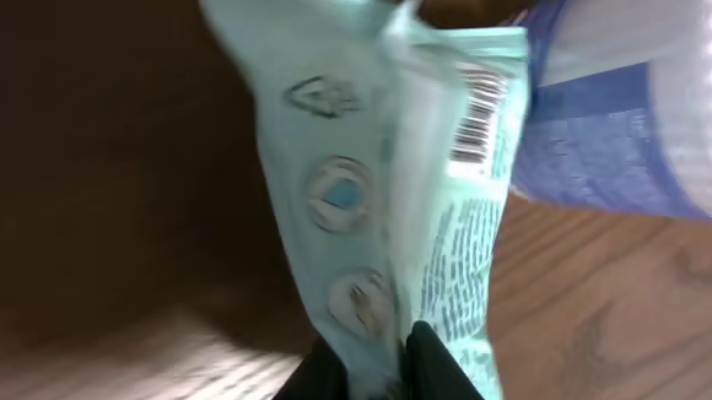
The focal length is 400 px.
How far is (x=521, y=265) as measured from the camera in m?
0.152

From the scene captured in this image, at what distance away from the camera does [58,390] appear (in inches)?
4.10

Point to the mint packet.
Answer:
(383, 165)

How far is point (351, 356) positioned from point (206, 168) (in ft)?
0.220

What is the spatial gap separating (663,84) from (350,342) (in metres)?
0.084

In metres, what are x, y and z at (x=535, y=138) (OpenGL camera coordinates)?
(0.054, 0.018, -0.116)

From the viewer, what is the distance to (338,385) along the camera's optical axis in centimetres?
6.8

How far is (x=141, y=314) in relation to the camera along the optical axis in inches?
4.30

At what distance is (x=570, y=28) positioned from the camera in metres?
0.101

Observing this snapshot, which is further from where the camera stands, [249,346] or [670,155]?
[249,346]

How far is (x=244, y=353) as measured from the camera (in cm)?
11.9

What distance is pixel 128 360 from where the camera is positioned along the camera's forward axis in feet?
0.358

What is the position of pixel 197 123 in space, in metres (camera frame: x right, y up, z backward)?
(-0.043, 0.021, -0.111)

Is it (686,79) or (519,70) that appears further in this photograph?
(519,70)

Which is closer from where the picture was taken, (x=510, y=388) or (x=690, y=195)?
(x=690, y=195)

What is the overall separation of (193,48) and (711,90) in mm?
121

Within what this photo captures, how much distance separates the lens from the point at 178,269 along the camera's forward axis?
11.2 cm

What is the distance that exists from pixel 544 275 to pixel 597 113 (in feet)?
0.268
